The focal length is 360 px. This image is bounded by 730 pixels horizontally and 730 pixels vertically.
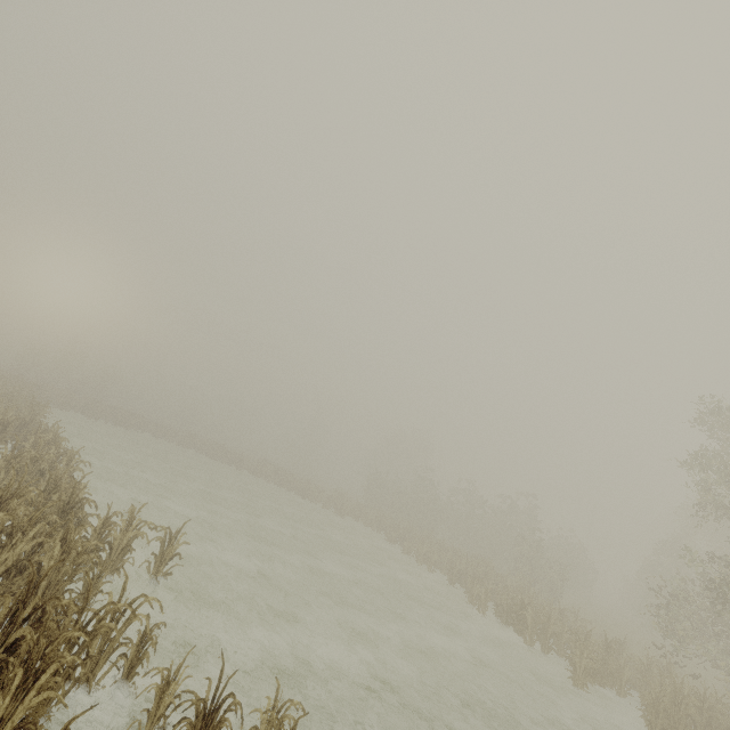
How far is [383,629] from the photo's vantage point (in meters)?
11.9

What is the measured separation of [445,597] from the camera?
19078mm

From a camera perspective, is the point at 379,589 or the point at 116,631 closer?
the point at 116,631

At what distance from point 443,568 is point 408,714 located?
16.7 m

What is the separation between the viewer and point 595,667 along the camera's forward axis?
12.0m

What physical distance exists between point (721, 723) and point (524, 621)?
5.79 meters

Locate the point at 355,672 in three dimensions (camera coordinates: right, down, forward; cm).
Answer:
(-23, 730, 867)

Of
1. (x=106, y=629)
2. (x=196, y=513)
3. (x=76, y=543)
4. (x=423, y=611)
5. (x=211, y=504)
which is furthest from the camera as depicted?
(x=211, y=504)

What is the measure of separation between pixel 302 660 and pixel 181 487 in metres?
17.3

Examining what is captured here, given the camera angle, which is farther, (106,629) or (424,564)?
(424,564)

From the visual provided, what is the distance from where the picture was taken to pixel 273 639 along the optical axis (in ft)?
29.0

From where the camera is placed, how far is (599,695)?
1279 cm

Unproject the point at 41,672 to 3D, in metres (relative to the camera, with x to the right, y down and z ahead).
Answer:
(-3.37, 3.20, 3.80)

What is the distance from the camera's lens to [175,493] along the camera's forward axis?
20375 millimetres

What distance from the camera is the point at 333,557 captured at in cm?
1945

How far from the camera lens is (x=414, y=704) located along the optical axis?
8.22 meters

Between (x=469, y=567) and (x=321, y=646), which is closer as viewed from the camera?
(x=321, y=646)

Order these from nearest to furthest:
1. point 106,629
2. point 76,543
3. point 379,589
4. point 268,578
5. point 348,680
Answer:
point 106,629 → point 76,543 → point 348,680 → point 268,578 → point 379,589

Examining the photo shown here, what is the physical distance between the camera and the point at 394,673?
9.25 m
